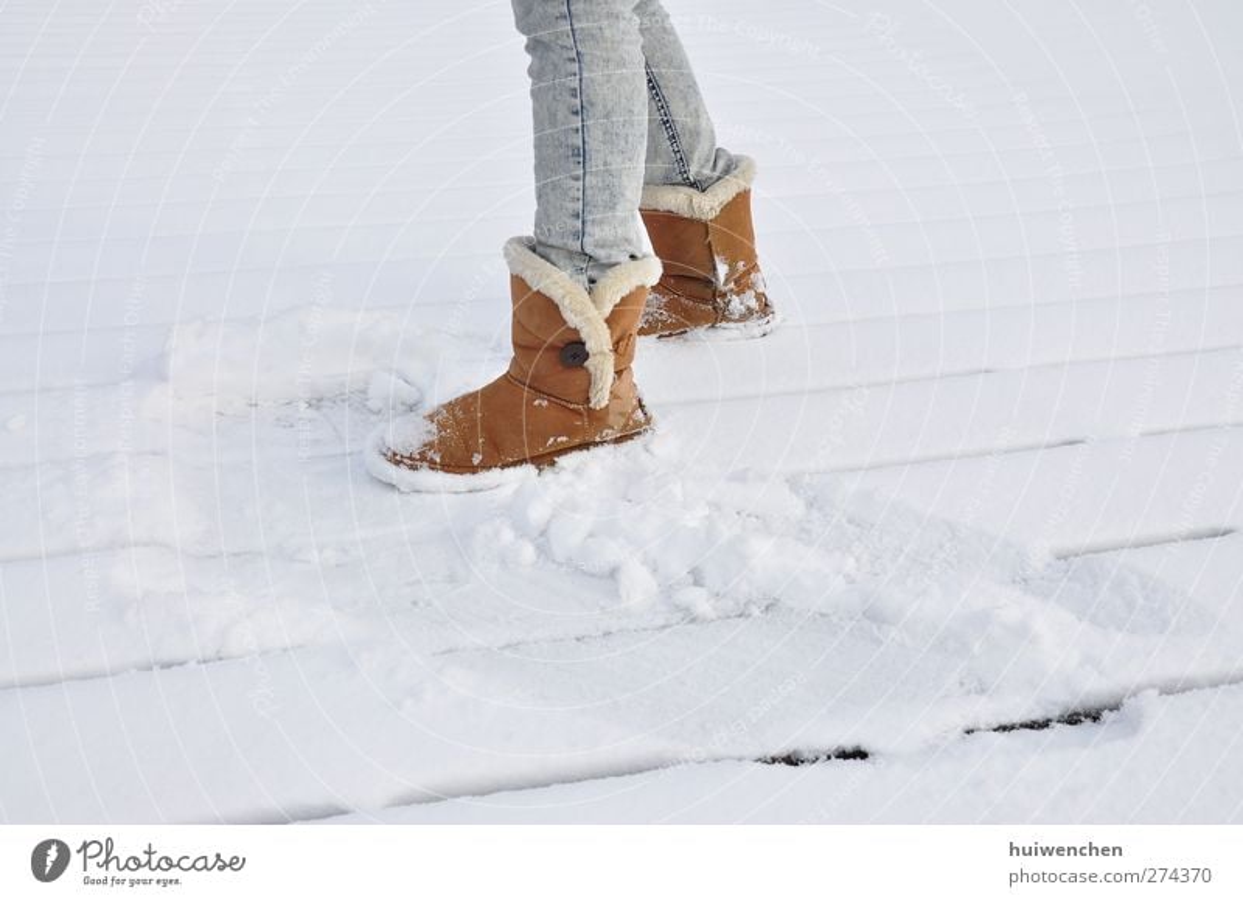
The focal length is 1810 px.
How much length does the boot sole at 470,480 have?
0.27 metres
